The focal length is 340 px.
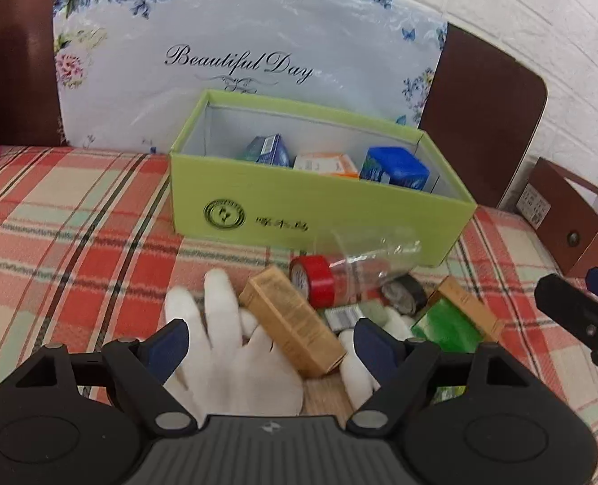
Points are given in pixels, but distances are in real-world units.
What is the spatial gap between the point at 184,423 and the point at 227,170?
0.214 meters

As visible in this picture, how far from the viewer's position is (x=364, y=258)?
249mm

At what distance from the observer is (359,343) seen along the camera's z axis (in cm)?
12.9

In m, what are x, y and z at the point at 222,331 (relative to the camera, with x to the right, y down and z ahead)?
(-0.053, 0.063, 0.224)

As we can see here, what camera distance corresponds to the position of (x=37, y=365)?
6.8 cm

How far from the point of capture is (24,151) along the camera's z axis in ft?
1.145

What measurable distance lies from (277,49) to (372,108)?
0.451 ft

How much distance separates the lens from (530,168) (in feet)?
1.576

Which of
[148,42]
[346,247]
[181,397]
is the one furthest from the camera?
[148,42]

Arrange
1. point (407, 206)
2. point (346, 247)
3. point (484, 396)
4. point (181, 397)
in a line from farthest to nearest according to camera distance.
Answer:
point (407, 206) → point (346, 247) → point (181, 397) → point (484, 396)

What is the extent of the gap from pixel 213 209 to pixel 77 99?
273 mm

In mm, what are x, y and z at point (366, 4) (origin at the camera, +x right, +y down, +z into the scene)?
(83, -268, 301)

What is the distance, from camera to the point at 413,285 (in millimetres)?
281

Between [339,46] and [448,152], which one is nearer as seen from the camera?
[339,46]

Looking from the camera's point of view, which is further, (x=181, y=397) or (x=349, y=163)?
(x=349, y=163)

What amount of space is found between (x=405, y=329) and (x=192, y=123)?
25.9cm

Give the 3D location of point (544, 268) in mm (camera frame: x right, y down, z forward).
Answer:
(365, 38, 394)

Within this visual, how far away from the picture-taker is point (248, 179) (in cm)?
25.5

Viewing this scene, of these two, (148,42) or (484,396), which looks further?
(148,42)

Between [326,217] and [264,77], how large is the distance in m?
0.194

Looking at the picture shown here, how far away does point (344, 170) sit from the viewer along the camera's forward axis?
38.1cm

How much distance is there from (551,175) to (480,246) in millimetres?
216

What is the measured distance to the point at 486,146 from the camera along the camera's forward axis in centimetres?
42.8
